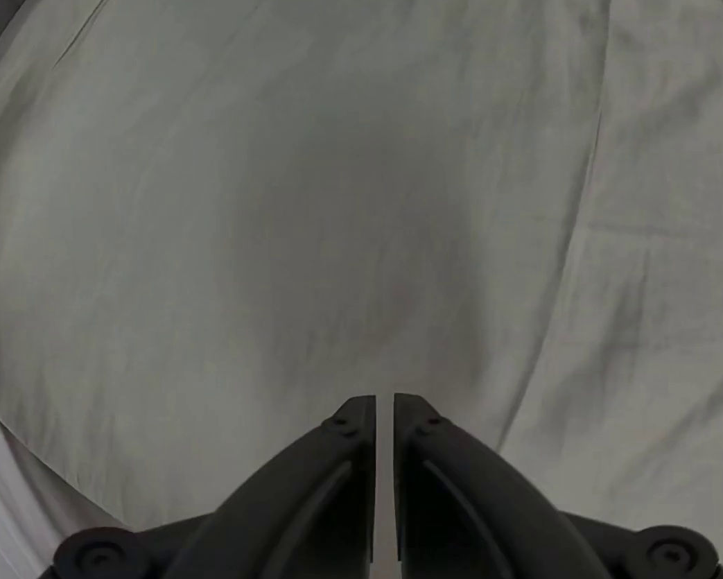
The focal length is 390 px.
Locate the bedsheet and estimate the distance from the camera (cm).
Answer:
[437, 103], 16.8 cm

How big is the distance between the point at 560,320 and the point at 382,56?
0.509ft

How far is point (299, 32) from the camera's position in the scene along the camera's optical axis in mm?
200

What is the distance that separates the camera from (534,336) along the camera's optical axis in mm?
140

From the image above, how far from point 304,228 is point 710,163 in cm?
19.5

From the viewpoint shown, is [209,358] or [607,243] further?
[209,358]

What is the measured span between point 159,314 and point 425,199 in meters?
0.14

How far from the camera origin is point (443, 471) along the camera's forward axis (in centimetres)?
7.6

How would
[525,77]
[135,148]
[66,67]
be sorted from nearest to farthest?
1. [525,77]
2. [135,148]
3. [66,67]

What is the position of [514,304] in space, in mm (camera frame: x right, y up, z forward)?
(59, -7, 144)

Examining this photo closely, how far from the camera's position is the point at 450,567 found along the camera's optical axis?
0.233ft

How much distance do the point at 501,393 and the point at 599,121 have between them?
0.13 meters

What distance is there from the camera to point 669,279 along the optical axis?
5.02 inches

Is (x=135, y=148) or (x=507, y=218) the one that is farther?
(x=135, y=148)

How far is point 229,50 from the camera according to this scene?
21.2 cm

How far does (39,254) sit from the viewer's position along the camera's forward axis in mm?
230

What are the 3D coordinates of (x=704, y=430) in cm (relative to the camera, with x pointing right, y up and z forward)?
(13.6, -6.3, 11.3)

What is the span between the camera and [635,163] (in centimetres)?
13.8
